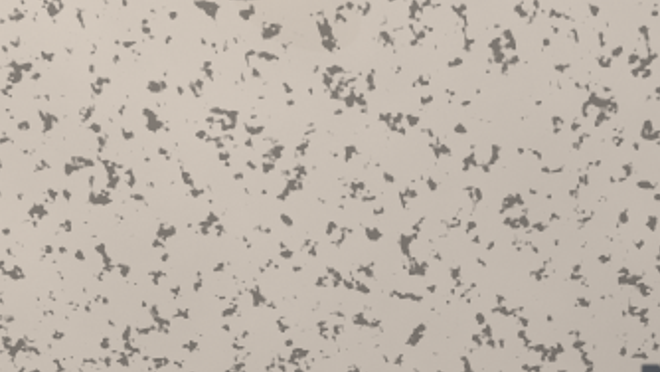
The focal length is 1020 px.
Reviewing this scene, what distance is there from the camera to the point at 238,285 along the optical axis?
0.304 metres

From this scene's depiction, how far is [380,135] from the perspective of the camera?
28.2 centimetres

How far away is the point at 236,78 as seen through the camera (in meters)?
0.282

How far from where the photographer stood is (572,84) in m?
0.270

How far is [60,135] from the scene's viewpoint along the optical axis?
0.965ft

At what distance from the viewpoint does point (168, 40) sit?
0.280 meters

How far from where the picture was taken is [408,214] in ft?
0.950

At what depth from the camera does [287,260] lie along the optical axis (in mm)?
299

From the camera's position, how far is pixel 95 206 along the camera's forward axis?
301 millimetres
